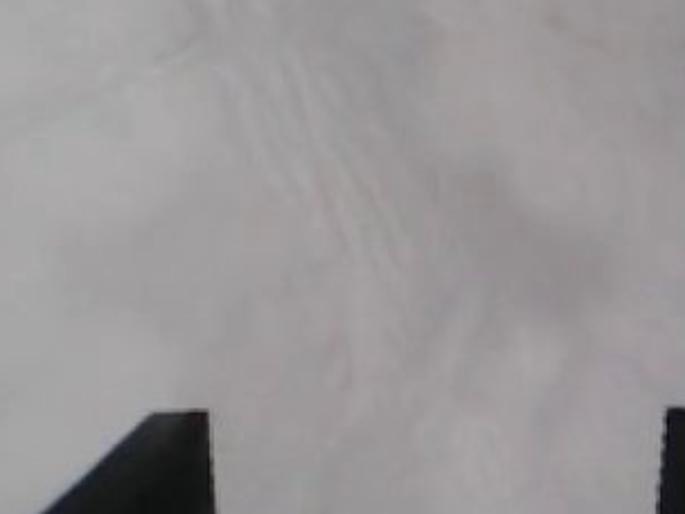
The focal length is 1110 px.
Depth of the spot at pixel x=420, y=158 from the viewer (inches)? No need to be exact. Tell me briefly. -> 15 in.
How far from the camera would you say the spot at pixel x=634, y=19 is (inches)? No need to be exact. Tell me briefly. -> Its depth is about 15 in.
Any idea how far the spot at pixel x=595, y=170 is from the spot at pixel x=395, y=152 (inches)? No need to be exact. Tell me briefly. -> Somewhere around 3 in.
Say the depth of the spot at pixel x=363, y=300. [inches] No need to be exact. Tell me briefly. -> Around 14 in.
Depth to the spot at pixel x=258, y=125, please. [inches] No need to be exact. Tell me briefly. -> Approximately 15 in.
